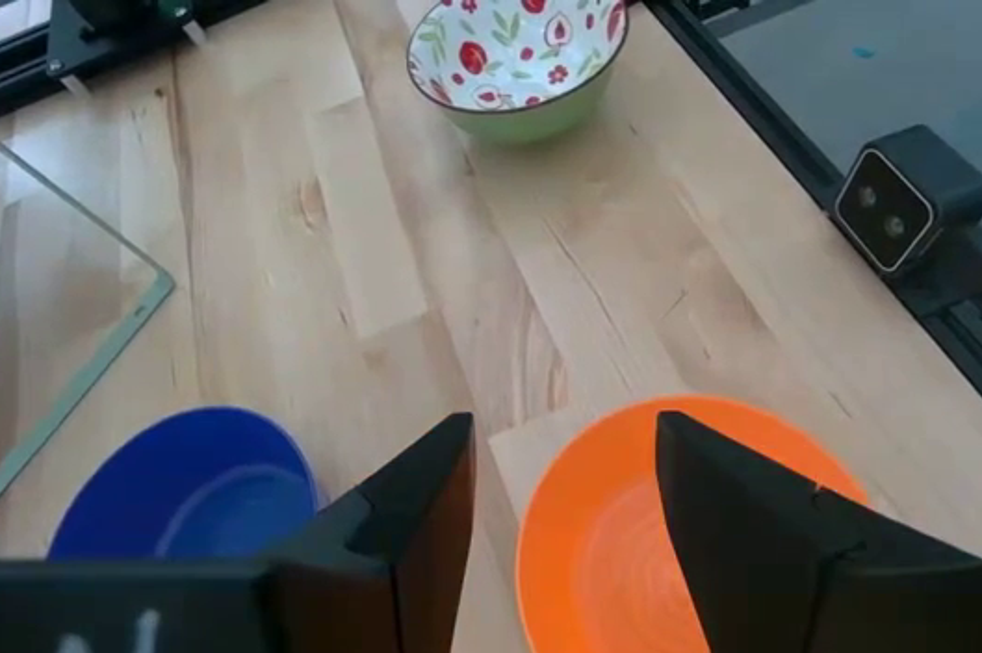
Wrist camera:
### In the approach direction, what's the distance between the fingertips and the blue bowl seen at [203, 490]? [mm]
The blue bowl seen at [203, 490] is 146 millimeters ahead.

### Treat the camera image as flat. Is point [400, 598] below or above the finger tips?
Point [400, 598] appears below the finger tips in the camera image.

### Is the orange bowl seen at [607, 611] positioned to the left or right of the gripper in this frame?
My answer: right.

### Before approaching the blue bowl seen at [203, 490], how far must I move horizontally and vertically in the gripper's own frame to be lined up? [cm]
In the gripper frame, pointing the fingers straight at the blue bowl seen at [203, 490] calls for a shift of 15.9 centimeters left and 11.0 centimeters down.

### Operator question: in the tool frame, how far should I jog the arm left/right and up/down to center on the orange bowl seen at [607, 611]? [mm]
The in-plane displacement from the gripper axis to the orange bowl seen at [607, 611] amounts to 25 millimeters right and 119 millimeters down.

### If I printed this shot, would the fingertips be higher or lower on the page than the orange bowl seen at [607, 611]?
In the shot, the fingertips appear higher than the orange bowl seen at [607, 611].

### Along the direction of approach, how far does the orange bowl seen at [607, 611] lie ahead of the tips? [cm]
Roughly 8.2 centimeters.

